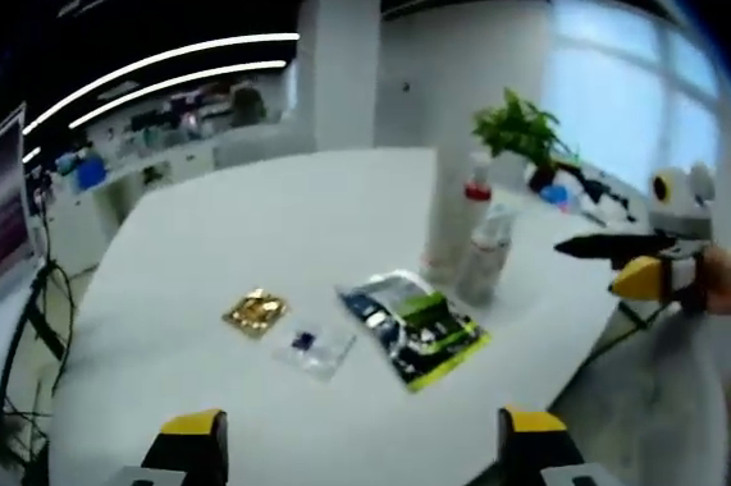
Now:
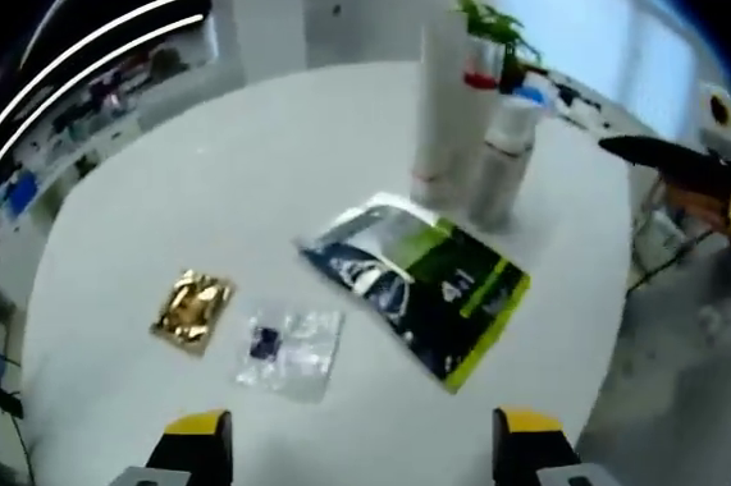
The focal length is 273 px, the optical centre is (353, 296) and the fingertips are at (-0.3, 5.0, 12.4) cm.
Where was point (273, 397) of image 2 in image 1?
[299, 374]
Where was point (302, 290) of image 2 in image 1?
[333, 317]
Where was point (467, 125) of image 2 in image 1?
[464, 227]
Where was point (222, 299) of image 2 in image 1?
[279, 312]
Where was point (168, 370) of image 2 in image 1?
[230, 346]
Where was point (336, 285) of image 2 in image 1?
[356, 318]
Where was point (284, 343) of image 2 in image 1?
[314, 343]
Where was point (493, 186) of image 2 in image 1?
[473, 272]
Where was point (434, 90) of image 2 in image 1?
[440, 201]
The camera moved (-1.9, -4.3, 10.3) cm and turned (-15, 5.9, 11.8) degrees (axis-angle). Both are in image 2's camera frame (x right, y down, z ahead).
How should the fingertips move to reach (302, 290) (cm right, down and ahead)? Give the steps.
Same point in image 1: (333, 317)
Lens distortion: small
Without the rotation = (333, 317) rotated by (15, -5.9, -11.8) degrees = (301, 252)
Disparity in y = 252 − 290 = -38 px
Pixels from centre = 252 − 296 = -44 px
Depth = (focal length × move down − pixels from centre × move ahead) ÷ disparity = (273 × (-4.3) − (-44) × 10.3) ÷ (-38) = (-1173.9 − (-453.2)) ÷ (-38) = -720.7 ÷ (-38) = 19.0 cm
Right of the camera = (x − centre x) × depth ÷ focal length = (302 − 353) × 19.0 ÷ 273 = -3.5 cm
Down from the camera = (y − centre y) × depth ÷ focal length = (290 − 296) × 19.0 ÷ 273 = -0.4 cm
From the fingertips = (right, down, depth) − fingertips = (-3.5, -0.4, 19.0) − (-0.3, 5.0, 12.4) = (-3.2, -5.4, 6.6) cm
Between the fingers? no
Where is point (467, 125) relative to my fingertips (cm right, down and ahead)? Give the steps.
Same point in image 1: (464, 227)
Lens distortion: too large to triangulate
Depth by eye ≈ 18.5 cm
Right of the camera ≈ 9.8 cm
Down from the camera ≈ -14.7 cm
From the fingertips = (right, down, depth) − fingertips = (9.8, -14.7, 18.5) − (-0.3, 5.0, 12.4) = (10.1, -19.7, 6.1) cm
Between the fingers? no
